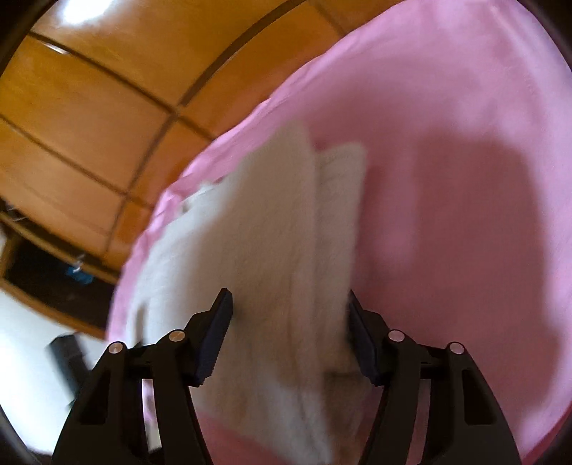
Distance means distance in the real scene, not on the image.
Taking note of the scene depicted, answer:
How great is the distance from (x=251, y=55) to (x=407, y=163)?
0.399 metres

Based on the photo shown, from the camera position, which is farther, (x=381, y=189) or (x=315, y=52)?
(x=315, y=52)

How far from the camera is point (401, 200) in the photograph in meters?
0.133

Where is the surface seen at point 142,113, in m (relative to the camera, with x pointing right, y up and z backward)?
(-0.361, 0.314, -0.387)

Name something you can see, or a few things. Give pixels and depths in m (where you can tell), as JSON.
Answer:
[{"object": "sweater", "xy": [272, 221]}, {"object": "pink sheet", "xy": [464, 179], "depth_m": 0.105}]

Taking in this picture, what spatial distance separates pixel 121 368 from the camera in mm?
54

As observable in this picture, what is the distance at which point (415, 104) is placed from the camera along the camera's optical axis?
148mm

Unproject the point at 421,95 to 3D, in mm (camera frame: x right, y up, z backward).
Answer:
(126, 137, -146)

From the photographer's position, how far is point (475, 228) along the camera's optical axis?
0.302 feet

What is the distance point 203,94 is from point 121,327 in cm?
72.6

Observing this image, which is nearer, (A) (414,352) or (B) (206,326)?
(A) (414,352)

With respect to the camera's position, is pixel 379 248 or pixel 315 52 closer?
pixel 379 248

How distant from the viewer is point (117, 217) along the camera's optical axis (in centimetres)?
69.6

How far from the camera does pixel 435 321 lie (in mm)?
91

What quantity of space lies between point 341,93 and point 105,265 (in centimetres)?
157.1

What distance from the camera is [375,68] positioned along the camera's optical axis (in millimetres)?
201

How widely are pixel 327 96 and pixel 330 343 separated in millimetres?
279

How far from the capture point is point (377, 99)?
181mm
